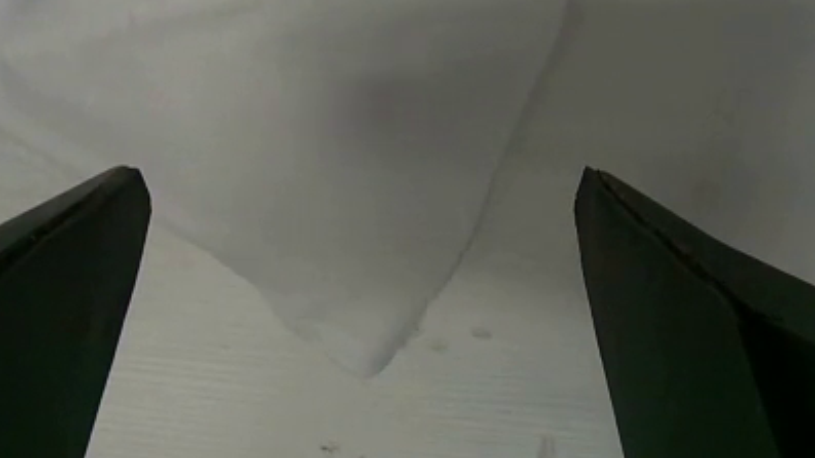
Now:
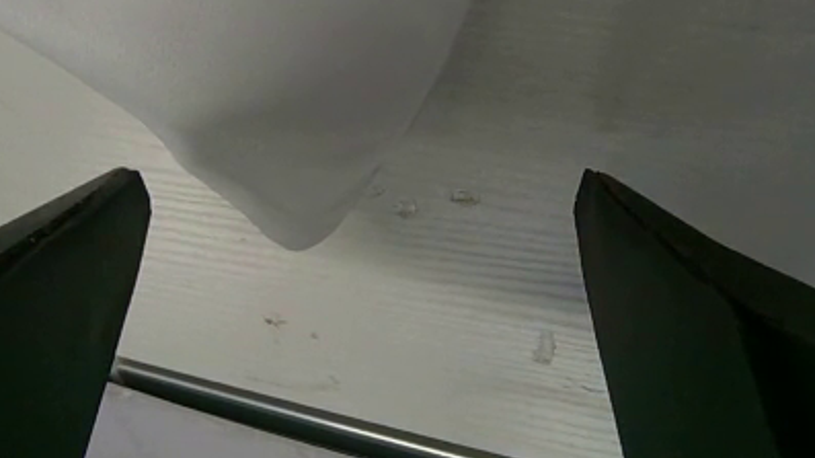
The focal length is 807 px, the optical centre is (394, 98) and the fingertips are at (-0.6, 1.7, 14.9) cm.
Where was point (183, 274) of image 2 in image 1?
[256, 412]
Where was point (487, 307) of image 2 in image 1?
[503, 420]
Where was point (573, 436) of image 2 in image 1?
out of view
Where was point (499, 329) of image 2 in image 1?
[512, 438]
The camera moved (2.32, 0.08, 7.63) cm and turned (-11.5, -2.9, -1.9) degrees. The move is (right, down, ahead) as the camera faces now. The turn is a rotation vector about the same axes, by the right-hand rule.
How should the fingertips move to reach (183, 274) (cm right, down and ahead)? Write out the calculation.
Same point in image 1: (256, 412)
Lens distortion: small
With the camera's turn undone = (256, 412) rotated by (11.5, 2.9, 1.9) degrees = (297, 232)
Parallax in x = 297 - 183 = 114 px
Pixels from centre = 297 - 394 = -97 px
Depth = (focal length * move right - pixels from centre * move ahead) / parallax = (807 * 2.32 - (-97) * 7.63) / 114 = (1872.24 - (-740.11)) / 114 = 2612.35 / 114 = 22.9 cm
Right of the camera = (x - centre x) * depth / focal length = (183 - 394) * 22.9 / 807 = -6.0 cm
Down from the camera = (y - centre y) * depth / focal length = (274 - 98) * 22.9 / 807 = 5.0 cm
From the fingertips = (right, down, depth) - fingertips = (-6.0, 5.0, 22.9) - (-0.6, 1.7, 14.9) = (-5.4, 3.3, 8.0) cm
Between the fingers? no
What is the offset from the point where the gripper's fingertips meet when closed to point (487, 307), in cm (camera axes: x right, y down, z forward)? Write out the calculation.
Same point in image 1: (503, 420)
Lens distortion: small
With the camera's turn undone = (503, 420) rotated by (11.5, 2.9, 1.9) degrees = (530, 249)
Parallax in y = 249 - 307 = -58 px
Pixels from centre = 249 - 98 = 151 px
Depth = (focal length * move down - pixels from centre * move ahead) / parallax = (807 * 0.08 - 151 * 7.63) / (-58) = (64.56 - 1152.13) / (-58) = -1087.57 / (-58) = 18.8 cm
Right of the camera = (x - centre x) * depth / focal length = (487 - 394) * 18.8 / 807 = 2.2 cm
Down from the camera = (y - centre y) * depth / focal length = (307 - 98) * 18.8 / 807 = 4.9 cm
From the fingertips = (right, down, depth) - fingertips = (2.2, 4.9, 18.8) - (-0.6, 1.7, 14.9) = (2.8, 3.2, 3.9) cm
Between the fingers? no
